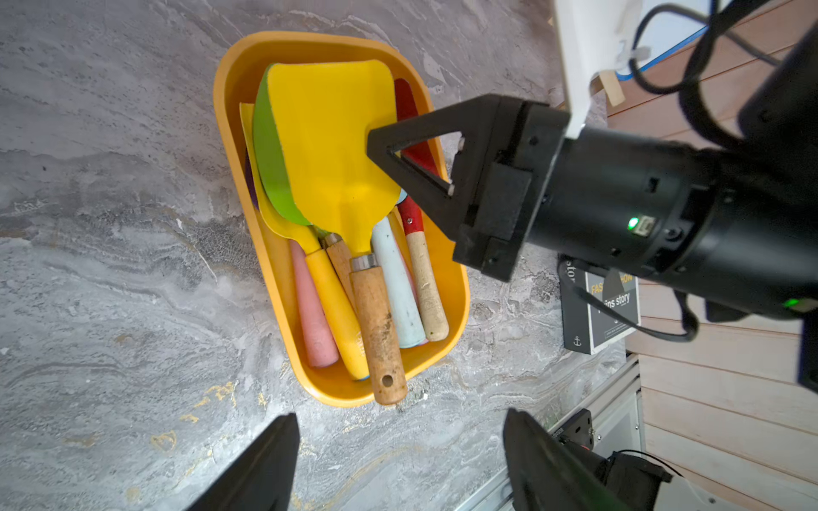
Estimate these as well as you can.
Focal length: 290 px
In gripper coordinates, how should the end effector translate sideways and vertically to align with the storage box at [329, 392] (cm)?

Left 5.0 cm, down 8.0 cm

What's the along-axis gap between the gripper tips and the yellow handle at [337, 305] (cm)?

11.6 cm

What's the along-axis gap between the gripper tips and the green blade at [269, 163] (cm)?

10.7 cm

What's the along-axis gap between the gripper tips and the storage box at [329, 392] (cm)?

7.9 cm

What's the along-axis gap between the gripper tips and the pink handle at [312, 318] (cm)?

11.7 cm

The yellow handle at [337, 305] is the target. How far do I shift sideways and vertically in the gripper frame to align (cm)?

Left 4.8 cm, down 3.7 cm

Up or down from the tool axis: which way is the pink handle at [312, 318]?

Down

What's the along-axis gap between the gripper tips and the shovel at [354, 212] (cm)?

9.4 cm

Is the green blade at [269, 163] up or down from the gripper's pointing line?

Up

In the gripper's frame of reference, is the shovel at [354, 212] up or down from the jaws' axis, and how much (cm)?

Up 3.8 cm

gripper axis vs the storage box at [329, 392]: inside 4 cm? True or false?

False

